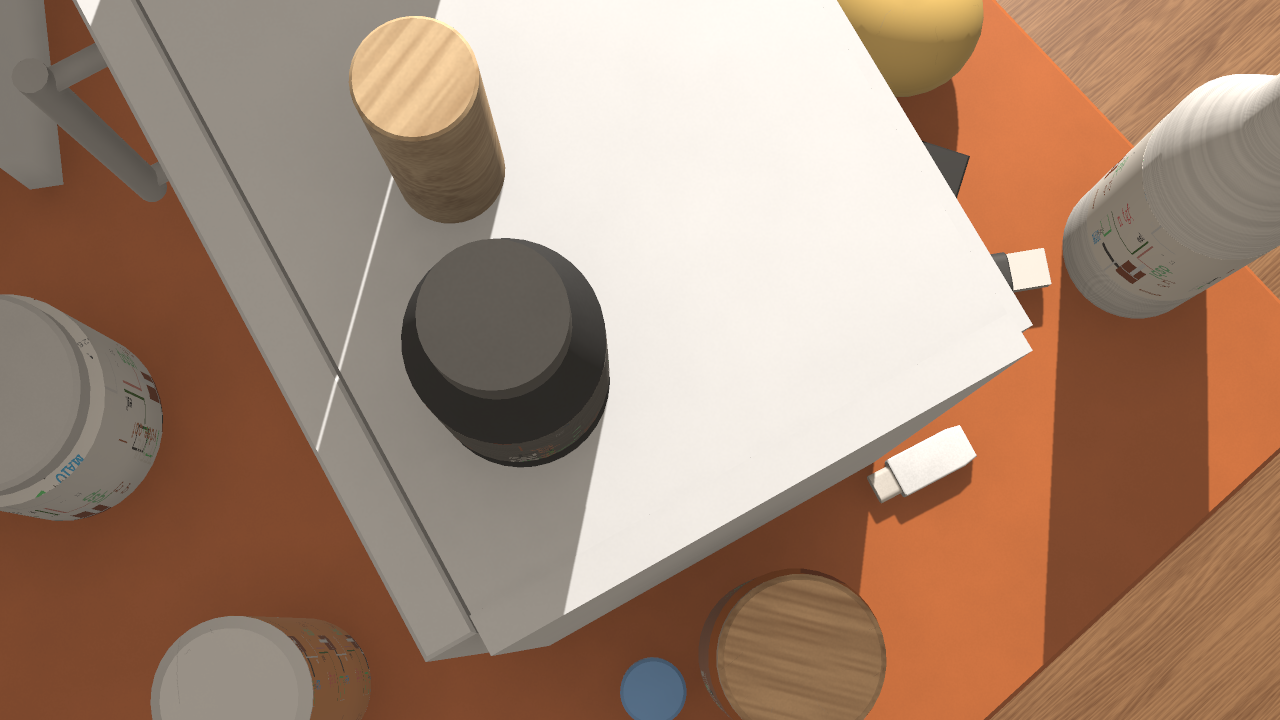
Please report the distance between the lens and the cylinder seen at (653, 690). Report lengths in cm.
67 centimetres
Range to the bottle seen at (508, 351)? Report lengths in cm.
33 centimetres
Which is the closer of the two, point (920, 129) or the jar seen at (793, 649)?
the jar seen at (793, 649)
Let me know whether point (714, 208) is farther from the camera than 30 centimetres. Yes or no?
yes
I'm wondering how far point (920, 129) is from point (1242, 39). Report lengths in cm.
82 centimetres
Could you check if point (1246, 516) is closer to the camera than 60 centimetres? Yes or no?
no
